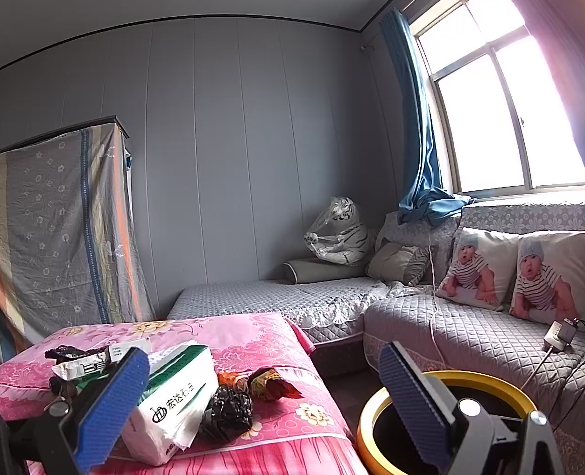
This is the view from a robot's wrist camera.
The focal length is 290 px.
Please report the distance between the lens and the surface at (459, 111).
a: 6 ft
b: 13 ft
a
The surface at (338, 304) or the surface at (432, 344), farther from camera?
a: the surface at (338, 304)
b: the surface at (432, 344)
a
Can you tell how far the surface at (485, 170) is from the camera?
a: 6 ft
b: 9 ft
a
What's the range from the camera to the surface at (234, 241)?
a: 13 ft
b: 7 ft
b
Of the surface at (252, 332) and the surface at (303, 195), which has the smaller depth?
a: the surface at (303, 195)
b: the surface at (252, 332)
b
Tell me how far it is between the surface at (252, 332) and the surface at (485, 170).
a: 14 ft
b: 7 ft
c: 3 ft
b
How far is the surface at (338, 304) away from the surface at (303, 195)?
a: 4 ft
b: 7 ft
a
